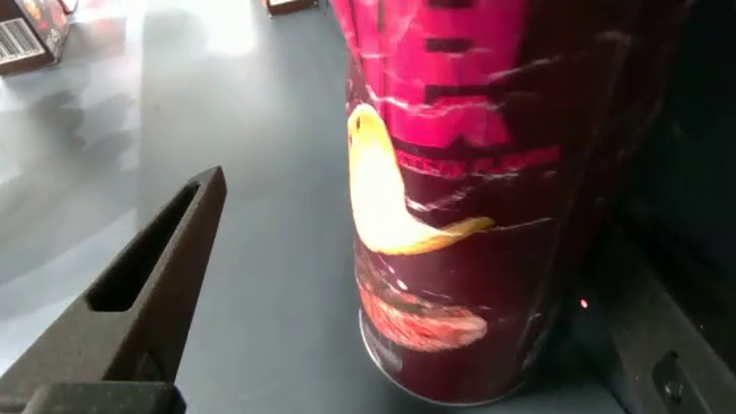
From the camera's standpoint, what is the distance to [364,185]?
87 millimetres

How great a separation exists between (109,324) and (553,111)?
0.08m

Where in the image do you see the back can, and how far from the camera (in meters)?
(471,156), 0.070 meters

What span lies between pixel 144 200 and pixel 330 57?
0.519 feet

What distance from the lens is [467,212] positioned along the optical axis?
0.08m

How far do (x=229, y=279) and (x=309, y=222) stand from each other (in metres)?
0.04

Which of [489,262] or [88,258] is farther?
[88,258]

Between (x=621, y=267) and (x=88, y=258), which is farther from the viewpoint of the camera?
(x=88, y=258)

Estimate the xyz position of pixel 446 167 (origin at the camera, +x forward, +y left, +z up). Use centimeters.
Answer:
(7.1, -1.3, 0.7)

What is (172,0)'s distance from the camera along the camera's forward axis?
41.2cm

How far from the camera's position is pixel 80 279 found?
0.640ft

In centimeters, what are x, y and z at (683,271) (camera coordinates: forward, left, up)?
(8.5, -6.2, -1.3)

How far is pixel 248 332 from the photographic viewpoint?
171 millimetres

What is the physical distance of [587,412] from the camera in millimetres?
141

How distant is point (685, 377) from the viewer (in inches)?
3.03

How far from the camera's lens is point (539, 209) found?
0.08 m

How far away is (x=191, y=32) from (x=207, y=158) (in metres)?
0.17

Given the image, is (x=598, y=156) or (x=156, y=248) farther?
(x=156, y=248)
